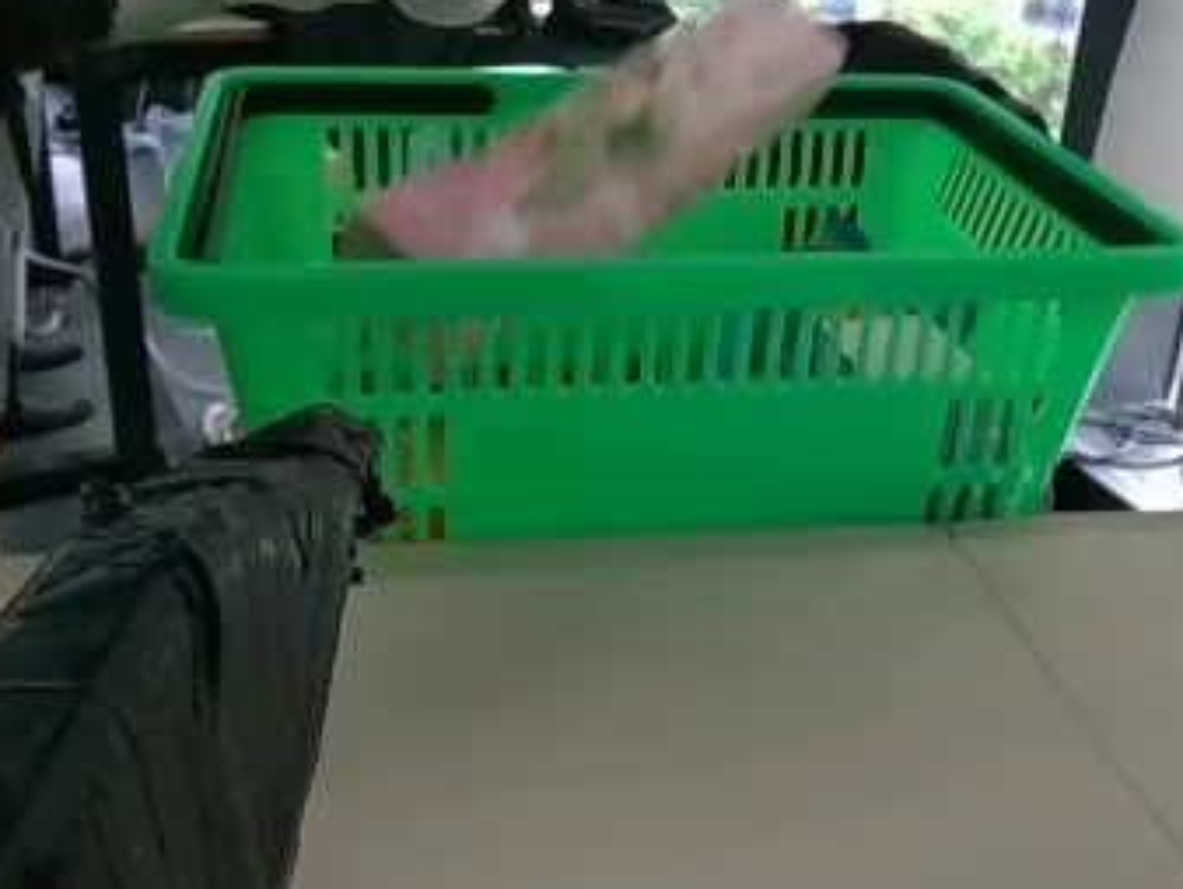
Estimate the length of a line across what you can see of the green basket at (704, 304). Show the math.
Real size ≈ 36.7 cm
Opposite edges: (155, 304), (1135, 304)
Size in the image = 1135 − 155 = 980 px
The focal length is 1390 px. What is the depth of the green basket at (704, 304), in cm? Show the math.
Distance from the camera = focal length × real size / size in the image = 1390 × 36.7 / 980 = 52.1 cm
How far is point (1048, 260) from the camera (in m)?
0.53
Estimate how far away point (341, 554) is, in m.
0.09
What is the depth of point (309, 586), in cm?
8.7
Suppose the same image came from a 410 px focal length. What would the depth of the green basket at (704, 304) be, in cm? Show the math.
Distance from the camera = focal length × real size / size in the image = 410 × 36.7 / 980 = 15.4 cm
